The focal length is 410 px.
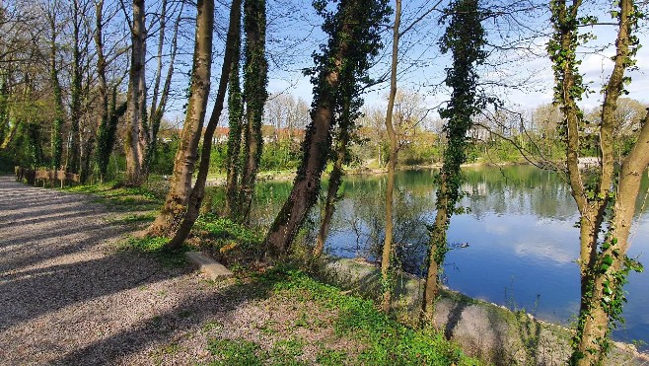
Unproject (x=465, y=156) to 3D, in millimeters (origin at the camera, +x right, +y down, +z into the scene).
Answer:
(2923, -554, 8523)

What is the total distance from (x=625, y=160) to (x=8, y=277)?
772cm

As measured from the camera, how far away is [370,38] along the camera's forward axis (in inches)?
370

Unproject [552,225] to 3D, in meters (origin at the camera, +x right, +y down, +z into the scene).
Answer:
(10.78, 2.00, 19.34)

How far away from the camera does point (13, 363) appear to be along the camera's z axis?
3.48m

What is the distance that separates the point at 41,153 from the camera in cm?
3164

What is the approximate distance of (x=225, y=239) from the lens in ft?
26.4

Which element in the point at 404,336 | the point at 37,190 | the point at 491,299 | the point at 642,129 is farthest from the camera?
the point at 37,190

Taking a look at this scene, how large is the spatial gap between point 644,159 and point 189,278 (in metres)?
5.56

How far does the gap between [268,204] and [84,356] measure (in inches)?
357

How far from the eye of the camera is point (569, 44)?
5305 millimetres

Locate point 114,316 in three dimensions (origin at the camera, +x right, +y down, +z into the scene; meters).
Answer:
(-2.31, 1.47, 4.52)

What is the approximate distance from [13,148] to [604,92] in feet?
145

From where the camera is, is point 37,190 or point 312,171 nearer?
point 312,171

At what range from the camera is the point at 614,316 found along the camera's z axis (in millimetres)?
4359

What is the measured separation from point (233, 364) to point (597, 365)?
12.8ft

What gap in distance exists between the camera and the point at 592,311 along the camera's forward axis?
14.6 ft

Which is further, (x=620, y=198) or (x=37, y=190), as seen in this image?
(x=37, y=190)

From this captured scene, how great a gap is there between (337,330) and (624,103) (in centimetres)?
515

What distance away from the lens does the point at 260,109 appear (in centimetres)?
1241

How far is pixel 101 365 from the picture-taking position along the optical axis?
3.53m

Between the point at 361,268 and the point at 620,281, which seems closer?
the point at 620,281

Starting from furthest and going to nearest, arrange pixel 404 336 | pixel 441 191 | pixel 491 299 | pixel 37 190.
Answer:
pixel 37 190 → pixel 491 299 → pixel 441 191 → pixel 404 336
